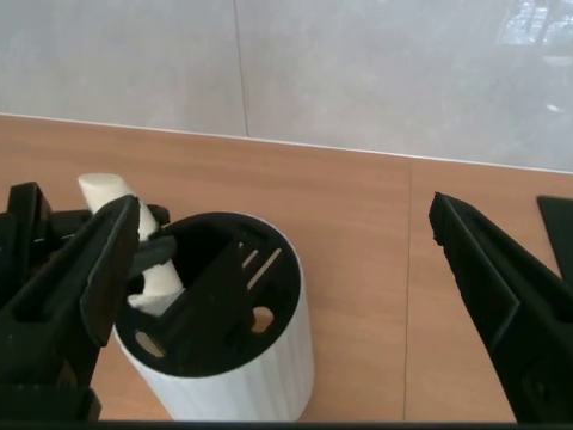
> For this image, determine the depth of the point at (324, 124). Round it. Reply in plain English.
Seen from the camera, the point at (324, 124) lies at a depth of 0.74m.
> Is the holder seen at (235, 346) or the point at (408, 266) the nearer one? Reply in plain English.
Depth-wise, of the holder seen at (235, 346) and the point at (408, 266), the nearer is the holder seen at (235, 346).
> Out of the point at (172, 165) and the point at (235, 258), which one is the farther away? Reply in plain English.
In this photo, of the point at (172, 165) and the point at (235, 258), the more distant one is the point at (172, 165).
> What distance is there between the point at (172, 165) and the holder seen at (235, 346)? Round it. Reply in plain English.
The point at (172, 165) and the holder seen at (235, 346) are 0.59m apart.
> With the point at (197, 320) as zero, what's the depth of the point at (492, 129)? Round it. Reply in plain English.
The depth of the point at (492, 129) minus the depth of the point at (197, 320) comes out to 0.40m.
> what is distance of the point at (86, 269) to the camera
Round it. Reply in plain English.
The estimated depth of the point at (86, 269) from the camera is 0.09m.
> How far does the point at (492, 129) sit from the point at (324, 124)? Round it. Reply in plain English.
The 3D distance between the point at (324, 124) and the point at (492, 129) comes to 0.28m.
